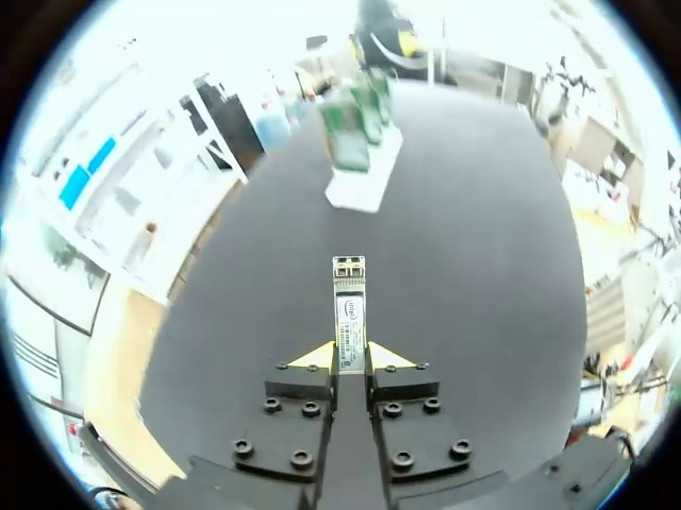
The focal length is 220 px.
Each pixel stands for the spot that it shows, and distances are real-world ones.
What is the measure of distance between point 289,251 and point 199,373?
0.769ft

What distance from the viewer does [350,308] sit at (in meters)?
0.101

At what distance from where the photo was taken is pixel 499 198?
312 millimetres

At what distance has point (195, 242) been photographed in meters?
1.356

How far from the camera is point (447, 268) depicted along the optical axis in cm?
27.0

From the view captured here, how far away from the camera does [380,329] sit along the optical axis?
24.7cm

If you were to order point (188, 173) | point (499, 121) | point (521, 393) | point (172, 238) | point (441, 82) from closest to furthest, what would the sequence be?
point (521, 393) → point (499, 121) → point (172, 238) → point (188, 173) → point (441, 82)

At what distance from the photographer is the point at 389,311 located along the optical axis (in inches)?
10.07

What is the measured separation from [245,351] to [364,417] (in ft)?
0.556

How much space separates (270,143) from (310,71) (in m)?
1.771

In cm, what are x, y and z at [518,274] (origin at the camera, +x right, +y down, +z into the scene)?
(23.1, 2.0, 24.5)

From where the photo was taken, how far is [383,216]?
0.326 metres

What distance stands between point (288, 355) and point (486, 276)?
269 mm

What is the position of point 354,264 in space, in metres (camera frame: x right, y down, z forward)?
(0.002, 0.002, 0.107)

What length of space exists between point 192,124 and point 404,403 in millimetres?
1855

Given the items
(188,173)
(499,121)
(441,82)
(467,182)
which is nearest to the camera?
(467,182)

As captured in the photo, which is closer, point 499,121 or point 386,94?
point 386,94

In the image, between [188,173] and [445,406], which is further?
[188,173]

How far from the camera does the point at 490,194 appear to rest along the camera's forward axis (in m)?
0.318

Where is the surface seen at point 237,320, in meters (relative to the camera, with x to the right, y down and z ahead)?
(-0.158, 0.084, 0.276)

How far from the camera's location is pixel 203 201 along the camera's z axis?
4.589 feet

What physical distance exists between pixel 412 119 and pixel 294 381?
0.577 metres

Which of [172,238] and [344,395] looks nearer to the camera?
[344,395]
